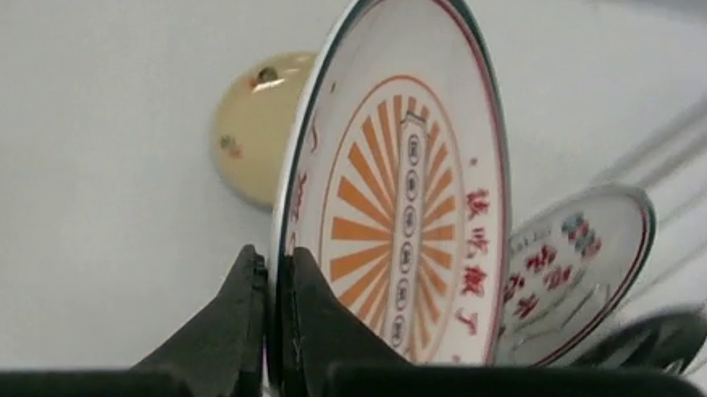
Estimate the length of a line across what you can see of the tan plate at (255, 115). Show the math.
Actual size: about 13.1 cm
Edge pixels: (235, 190), (273, 56)
Apparent size = sqrt((273 - 235)^2 + (190 - 56)^2) = 139 px
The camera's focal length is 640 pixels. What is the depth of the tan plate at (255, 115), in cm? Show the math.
Distance from the camera = focal length * actual size / apparent size = 640 * 13.1 / 139 = 60.3 cm
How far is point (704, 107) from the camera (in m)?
0.53
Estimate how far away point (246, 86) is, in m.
0.58
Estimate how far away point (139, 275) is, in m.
0.56
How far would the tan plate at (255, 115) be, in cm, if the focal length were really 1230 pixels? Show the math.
Distance from the camera = focal length * actual size / apparent size = 1230 * 13.1 / 139 = 115.9 cm
